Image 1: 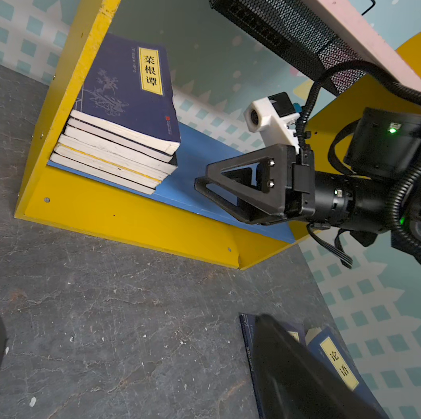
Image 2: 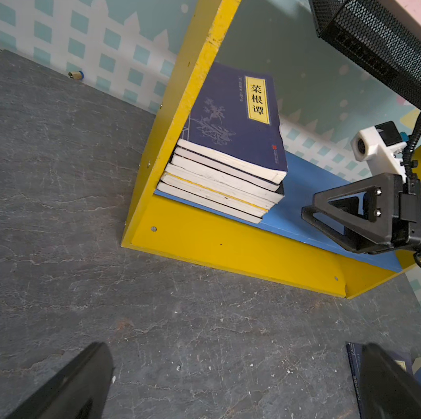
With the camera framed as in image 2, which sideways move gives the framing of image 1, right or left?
Right
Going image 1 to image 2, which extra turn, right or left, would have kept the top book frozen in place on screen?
Right
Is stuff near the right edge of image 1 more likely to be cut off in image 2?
Yes
